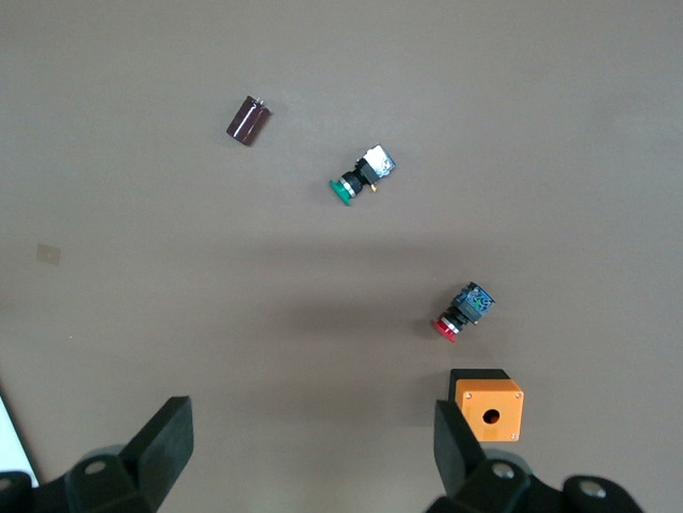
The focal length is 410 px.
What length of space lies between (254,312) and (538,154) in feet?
1.379

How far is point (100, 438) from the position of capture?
0.591 meters

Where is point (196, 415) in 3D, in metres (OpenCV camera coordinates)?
(-0.210, 0.223, 0.585)

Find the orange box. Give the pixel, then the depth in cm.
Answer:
[489, 404], 51.8 cm

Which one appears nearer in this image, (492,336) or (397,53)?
(397,53)

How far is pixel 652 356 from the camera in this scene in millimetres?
572

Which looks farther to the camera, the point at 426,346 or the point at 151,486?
the point at 426,346

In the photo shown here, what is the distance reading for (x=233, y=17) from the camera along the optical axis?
48.4 cm

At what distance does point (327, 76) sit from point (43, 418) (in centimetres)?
61.3

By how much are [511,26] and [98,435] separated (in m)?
0.775

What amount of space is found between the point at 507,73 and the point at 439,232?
0.209 meters

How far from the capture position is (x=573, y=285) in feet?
1.811

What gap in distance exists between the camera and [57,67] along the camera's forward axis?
0.494 meters

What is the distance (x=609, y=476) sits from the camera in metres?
0.608

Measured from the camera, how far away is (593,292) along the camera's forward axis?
55.4 centimetres

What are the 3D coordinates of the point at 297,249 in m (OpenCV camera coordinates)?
(-0.061, -0.011, 0.540)

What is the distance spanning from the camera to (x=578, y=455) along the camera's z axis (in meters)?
0.601
